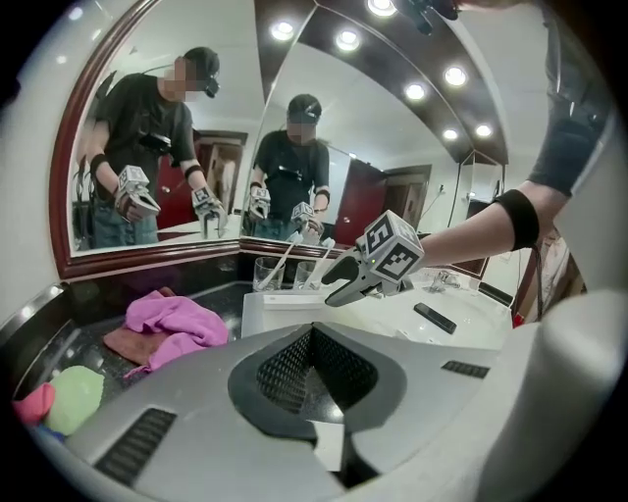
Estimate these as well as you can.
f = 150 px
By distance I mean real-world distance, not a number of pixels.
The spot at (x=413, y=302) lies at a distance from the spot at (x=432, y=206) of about 1429 mm.
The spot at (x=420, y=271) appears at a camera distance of 726 mm.
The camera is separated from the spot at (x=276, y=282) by 368 mm.
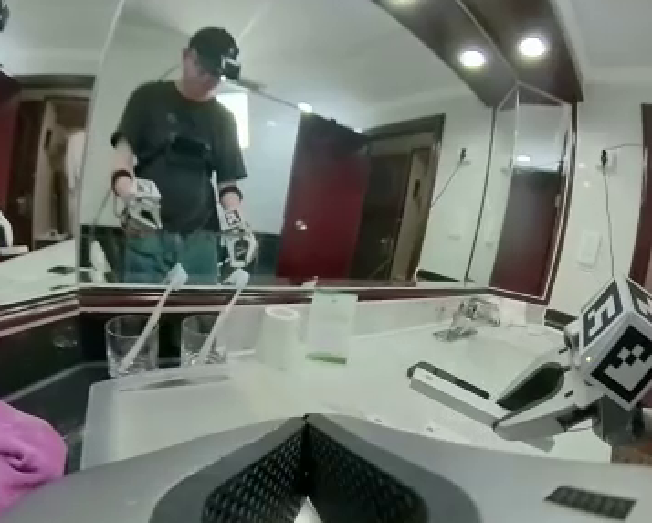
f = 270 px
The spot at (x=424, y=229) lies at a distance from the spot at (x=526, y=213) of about 684 mm.
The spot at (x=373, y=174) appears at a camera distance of 2333 mm.
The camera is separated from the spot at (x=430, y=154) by 1828 mm.
